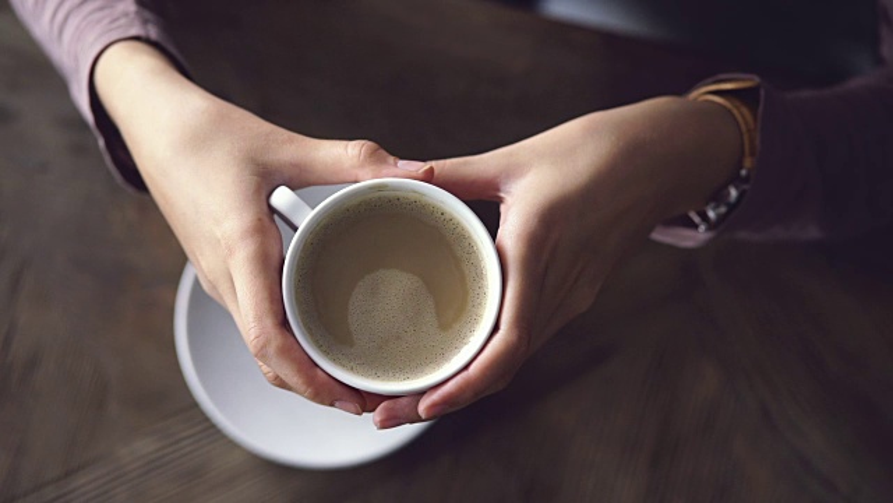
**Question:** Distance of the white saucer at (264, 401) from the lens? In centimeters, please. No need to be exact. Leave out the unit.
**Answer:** 52

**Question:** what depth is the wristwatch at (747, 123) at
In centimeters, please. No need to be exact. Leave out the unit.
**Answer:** 50

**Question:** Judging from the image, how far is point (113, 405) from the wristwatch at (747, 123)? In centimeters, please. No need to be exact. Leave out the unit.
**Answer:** 35

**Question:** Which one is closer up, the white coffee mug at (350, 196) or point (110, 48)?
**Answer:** white coffee mug at (350, 196)

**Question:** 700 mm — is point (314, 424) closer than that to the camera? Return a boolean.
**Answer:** True

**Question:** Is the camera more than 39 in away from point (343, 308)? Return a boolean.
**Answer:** False

